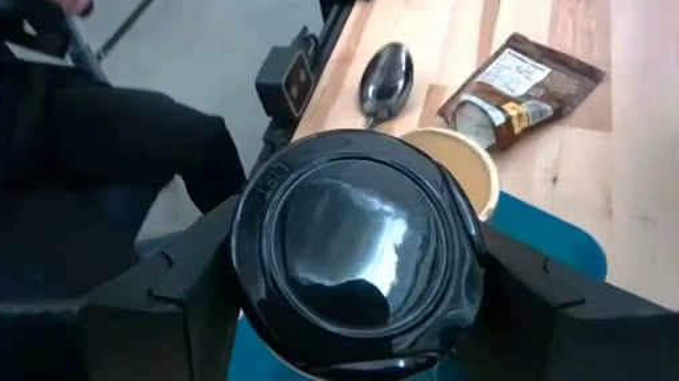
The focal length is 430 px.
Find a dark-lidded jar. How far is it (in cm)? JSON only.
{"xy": [359, 250], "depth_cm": 7.4}
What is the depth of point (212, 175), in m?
0.798
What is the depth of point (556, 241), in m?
0.213
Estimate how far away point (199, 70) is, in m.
1.726
